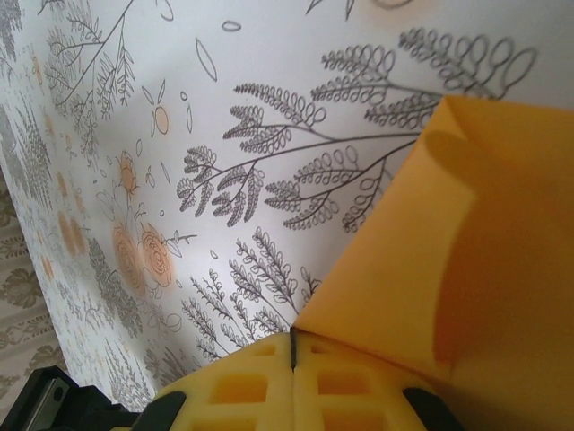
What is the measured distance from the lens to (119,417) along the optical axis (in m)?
0.146

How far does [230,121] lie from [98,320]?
26.9 cm

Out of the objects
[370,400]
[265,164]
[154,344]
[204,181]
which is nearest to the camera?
[370,400]

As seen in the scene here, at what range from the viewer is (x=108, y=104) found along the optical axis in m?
0.150

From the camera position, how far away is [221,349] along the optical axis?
13.0cm

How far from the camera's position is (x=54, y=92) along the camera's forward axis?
0.680 ft

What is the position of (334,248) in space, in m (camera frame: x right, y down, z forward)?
(0.010, 0.007, 0.077)

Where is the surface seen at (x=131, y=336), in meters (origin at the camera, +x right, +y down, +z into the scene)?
(-0.102, 0.078, 0.223)

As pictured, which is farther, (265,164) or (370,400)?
(265,164)

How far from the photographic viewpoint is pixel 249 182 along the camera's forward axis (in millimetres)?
92

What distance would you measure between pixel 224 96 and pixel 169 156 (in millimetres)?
41

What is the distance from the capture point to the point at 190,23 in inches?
3.67

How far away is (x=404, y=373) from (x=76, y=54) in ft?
0.620

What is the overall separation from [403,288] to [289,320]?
0.042 meters

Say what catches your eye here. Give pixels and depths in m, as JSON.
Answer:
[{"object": "paper", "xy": [467, 233], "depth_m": 0.050}]

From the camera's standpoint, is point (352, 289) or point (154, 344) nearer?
point (352, 289)

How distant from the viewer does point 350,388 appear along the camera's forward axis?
0.072 metres

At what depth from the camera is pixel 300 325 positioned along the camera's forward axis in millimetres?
90
